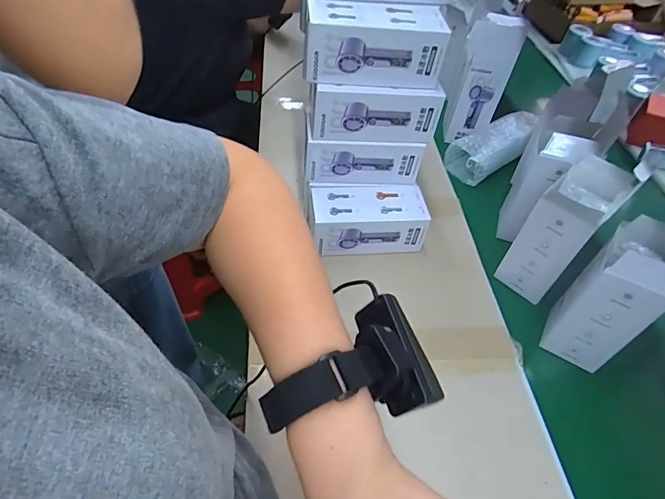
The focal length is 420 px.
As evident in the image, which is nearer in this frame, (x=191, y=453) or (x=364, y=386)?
(x=191, y=453)

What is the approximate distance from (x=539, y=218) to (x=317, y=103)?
1.025 feet

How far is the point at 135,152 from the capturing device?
0.21 m

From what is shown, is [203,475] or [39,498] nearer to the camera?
[39,498]

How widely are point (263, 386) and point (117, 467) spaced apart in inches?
12.99

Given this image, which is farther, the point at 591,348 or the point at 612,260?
the point at 591,348

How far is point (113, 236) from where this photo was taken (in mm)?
208

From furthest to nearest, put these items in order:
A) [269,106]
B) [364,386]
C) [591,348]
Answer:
1. [269,106]
2. [591,348]
3. [364,386]

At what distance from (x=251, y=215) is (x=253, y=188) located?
2.1cm

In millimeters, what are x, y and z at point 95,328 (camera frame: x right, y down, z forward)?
(-92, 31, 165)

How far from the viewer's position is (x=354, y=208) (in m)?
0.59

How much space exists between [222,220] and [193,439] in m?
0.13

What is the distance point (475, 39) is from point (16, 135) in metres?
0.75

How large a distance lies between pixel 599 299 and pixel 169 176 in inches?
18.29

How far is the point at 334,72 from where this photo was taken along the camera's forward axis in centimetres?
51.1

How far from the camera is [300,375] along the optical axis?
22.9 cm

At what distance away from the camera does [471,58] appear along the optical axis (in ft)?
2.42

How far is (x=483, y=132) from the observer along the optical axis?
2.588ft

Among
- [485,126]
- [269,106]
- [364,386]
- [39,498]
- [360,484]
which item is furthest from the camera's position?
[269,106]

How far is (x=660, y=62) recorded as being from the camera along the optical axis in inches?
41.37

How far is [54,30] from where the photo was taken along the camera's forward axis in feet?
0.85

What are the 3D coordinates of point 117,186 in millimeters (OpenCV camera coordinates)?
(-103, -30, 203)

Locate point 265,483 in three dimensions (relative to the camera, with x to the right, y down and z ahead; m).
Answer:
(-0.053, 0.185, 0.335)
